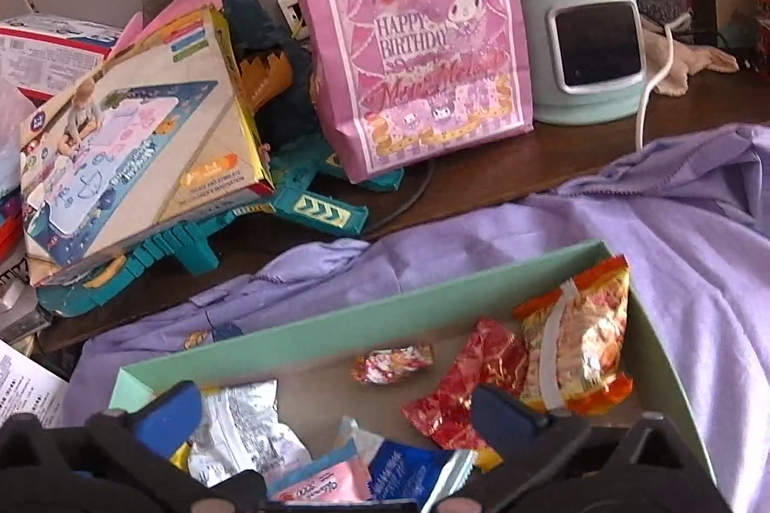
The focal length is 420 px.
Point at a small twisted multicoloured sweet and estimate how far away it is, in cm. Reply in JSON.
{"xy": [391, 361], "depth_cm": 28.8}
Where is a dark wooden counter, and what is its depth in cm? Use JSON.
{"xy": [488, 166], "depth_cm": 39.4}
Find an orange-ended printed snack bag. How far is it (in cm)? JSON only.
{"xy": [572, 342], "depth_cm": 18.9}
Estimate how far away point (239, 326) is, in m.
0.370
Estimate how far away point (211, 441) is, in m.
0.271
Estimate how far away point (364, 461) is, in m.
0.232
